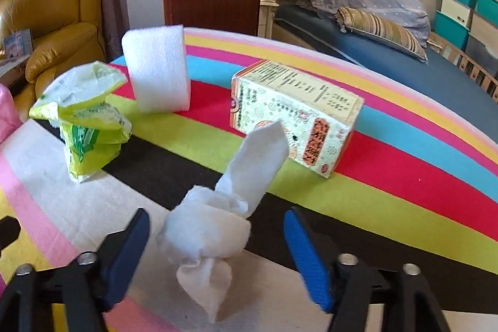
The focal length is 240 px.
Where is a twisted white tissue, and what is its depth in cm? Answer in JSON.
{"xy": [212, 226], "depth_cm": 10.2}
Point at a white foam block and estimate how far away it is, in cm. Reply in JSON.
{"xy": [157, 74], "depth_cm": 19.2}
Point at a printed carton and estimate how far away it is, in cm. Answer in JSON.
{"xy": [296, 116], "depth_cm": 15.6}
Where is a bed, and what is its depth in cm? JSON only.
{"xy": [387, 55], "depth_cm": 81.5}
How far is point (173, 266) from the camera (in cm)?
12.4
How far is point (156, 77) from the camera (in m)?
0.195
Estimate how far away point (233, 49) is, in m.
0.343
